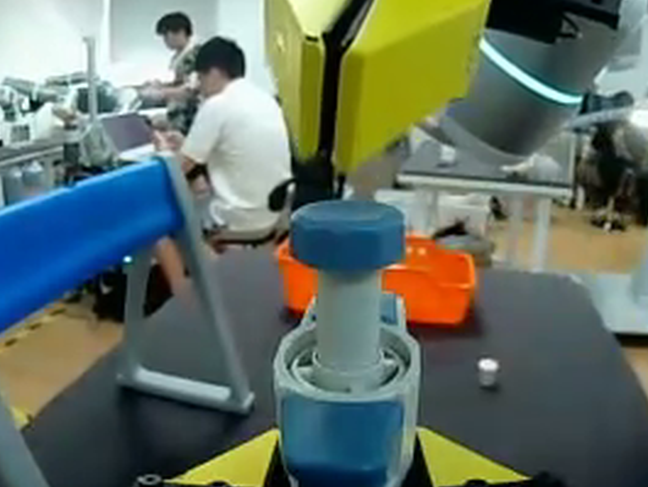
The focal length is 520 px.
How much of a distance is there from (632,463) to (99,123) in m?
2.509

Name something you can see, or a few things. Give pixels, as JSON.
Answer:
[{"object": "plunger", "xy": [348, 231]}, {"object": "pipette", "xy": [343, 387]}]

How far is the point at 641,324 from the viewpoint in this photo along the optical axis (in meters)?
2.129

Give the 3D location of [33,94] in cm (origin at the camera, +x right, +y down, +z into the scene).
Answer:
(-170.7, -86.5, 260.8)

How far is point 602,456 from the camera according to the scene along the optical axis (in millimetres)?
441

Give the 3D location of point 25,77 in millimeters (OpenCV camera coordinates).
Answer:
(-3337, -1837, 4892)

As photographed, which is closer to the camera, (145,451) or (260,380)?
(145,451)

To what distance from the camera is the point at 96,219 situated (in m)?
0.368

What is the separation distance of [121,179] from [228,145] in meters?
1.762

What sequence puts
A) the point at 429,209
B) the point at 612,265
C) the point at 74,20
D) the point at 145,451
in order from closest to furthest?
the point at 145,451 → the point at 429,209 → the point at 612,265 → the point at 74,20

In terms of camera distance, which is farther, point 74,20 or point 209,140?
point 74,20

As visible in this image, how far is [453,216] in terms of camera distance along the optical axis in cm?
344.2

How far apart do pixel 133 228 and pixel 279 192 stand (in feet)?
6.213

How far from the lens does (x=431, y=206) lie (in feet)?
6.673

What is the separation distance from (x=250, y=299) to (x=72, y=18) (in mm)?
6243

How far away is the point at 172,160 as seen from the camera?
0.476 metres

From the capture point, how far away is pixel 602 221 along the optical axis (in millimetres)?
4314

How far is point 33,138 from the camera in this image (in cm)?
339.5
